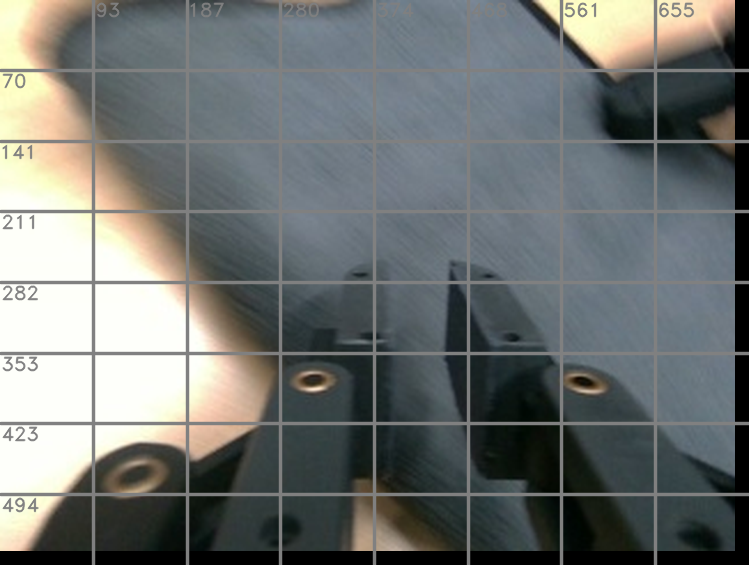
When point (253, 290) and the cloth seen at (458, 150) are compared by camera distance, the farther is the cloth seen at (458, 150).
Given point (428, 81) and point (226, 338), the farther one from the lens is point (428, 81).
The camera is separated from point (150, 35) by 6.1 inches.
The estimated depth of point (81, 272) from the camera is 5.1 inches.
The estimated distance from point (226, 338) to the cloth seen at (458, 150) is 3.8 inches.
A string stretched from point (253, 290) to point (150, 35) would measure 3.9 inches.
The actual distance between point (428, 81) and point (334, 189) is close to 2.7 inches.
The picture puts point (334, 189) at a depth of 5.3 inches.
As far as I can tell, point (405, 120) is 6.4 inches from the camera.
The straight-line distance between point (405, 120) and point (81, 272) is 4.1 inches.
